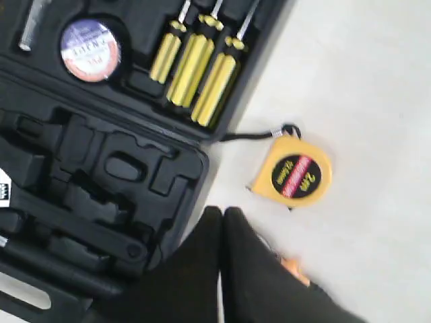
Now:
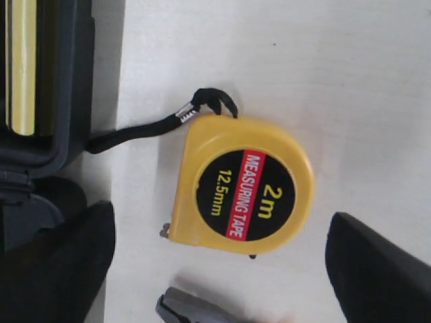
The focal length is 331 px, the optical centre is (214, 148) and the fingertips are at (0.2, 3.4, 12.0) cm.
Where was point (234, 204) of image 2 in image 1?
[290, 179]
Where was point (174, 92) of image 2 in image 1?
[271, 121]
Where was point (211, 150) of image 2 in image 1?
[285, 151]
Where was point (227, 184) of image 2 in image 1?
[289, 169]
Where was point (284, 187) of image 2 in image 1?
[316, 175]
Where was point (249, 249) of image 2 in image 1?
[290, 204]
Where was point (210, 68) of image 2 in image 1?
[291, 113]
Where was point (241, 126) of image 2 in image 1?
[302, 143]
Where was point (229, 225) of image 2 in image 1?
[284, 189]
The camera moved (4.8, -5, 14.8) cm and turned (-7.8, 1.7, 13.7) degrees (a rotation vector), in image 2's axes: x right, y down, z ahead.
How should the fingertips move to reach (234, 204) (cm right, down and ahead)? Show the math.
Same point in image 1: (290, 179)
Lens distortion: small
Corrected for the turn = (290, 179) rotated by (7.8, -1.7, -13.7) degrees = (280, 117)
Shift in y = 117 − 204 = -87 px
Pixels from centre = 117 − 148 = -31 px
Depth = (focal length × move down − pixels from centre × move ahead) / shift = (331 × (-5) − (-31) × 14.8) / (-87) = (-1655 − (-458.8)) / (-87) = -1196.2 / (-87) = 13.7 cm
Right of the camera = (x − centre x) × depth / focal length = (234 − 214) × 13.7 / 331 = 0.8 cm
Down from the camera = (y − centre y) × depth / focal length = (204 − 148) × 13.7 / 331 = 2.3 cm
Offset = (right, down, depth) − fingertips = (0.8, 2.3, 13.7) − (0.2, 3.4, 12.0) = (0.6, -1.1, 1.7) cm
Between the fingers? no
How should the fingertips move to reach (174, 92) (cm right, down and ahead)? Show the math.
Same point in image 1: (271, 121)
Lens distortion: small
Corrected for the turn = (271, 121) rotated by (7.8, -1.7, -13.7) degrees = (249, 64)
Shift in x = 249 − 174 = 75 px
Pixels from centre = 249 − 214 = 35 px
Depth = (focal length × move right − pixels from centre × move ahead) / shift = (331 × 4.8 − 35 × 14.8) / 75 = (1588.8 − 518) / 75 = 1070.8 / 75 = 14.3 cm
Right of the camera = (x − centre x) × depth / focal length = (174 − 214) × 14.3 / 331 = -1.7 cm
Down from the camera = (y − centre y) × depth / focal length = (92 − 148) × 14.3 / 331 = -2.4 cm
Offset = (right, down, depth) − fingertips = (-1.7, -2.4, 14.3) − (0.2, 3.4, 12.0) = (-1.9, -5.8, 2.3) cm
Between the fingers? no
